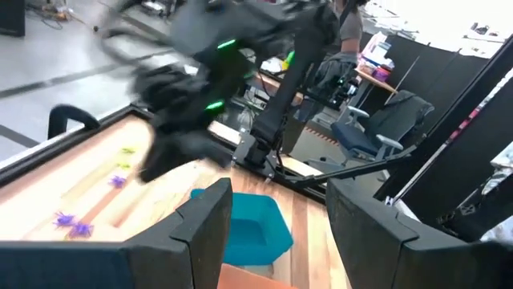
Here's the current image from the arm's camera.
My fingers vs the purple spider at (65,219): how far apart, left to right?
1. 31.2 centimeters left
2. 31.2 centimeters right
1
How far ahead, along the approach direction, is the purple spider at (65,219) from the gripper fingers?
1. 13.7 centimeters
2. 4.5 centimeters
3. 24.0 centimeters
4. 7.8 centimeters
3
